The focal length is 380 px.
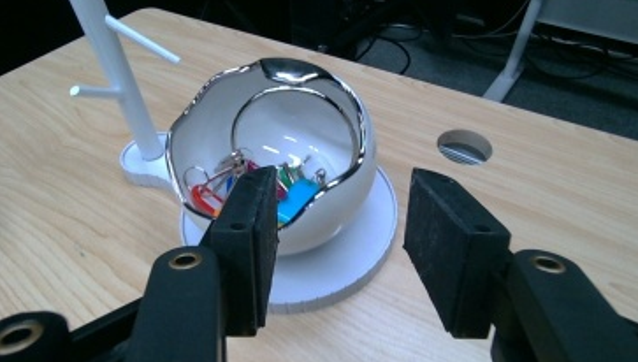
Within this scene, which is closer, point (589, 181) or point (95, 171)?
point (589, 181)

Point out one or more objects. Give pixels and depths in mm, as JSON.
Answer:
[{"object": "bowl", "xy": [333, 215], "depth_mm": 220}]

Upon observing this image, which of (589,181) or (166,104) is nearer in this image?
(589,181)

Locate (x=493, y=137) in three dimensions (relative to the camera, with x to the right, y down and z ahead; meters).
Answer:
(0.165, -0.041, 0.364)

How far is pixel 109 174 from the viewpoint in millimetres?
351

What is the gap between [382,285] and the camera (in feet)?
0.864

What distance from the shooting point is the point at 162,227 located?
1.003 feet

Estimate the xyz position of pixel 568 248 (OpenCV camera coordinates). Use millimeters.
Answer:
(182, 49, 279)

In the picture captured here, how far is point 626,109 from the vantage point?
4.618 ft

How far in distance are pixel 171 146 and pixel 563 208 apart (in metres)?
0.299

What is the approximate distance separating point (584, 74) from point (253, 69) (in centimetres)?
175.3

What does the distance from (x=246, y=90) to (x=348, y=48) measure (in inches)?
60.80

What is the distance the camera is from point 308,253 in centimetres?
26.6

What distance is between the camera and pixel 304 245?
0.760 feet

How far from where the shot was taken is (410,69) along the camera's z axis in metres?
1.636

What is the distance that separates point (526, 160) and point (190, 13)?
1.482 metres

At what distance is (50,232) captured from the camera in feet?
1.010
